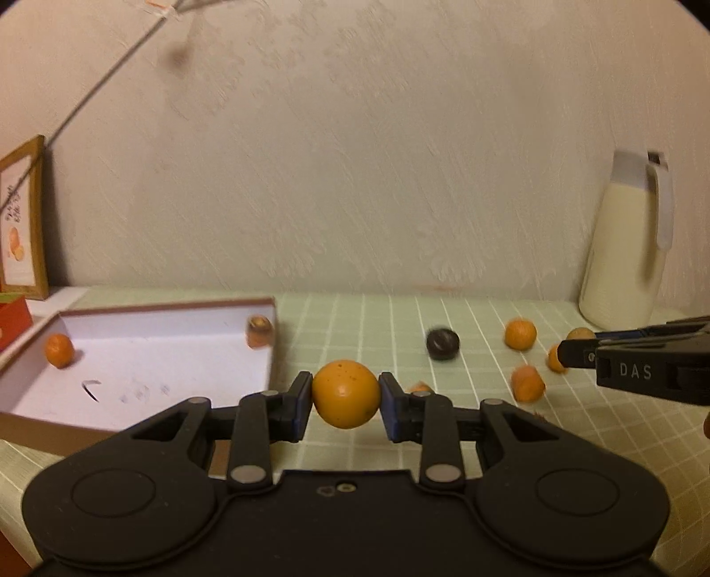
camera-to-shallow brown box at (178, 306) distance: 36.8 centimetres
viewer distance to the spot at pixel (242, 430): 7.9 centimetres
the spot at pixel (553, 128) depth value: 38.9 centimetres
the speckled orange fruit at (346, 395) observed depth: 13.7 centimetres
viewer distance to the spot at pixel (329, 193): 46.6 centimetres
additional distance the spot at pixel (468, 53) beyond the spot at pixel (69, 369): 6.3 centimetres
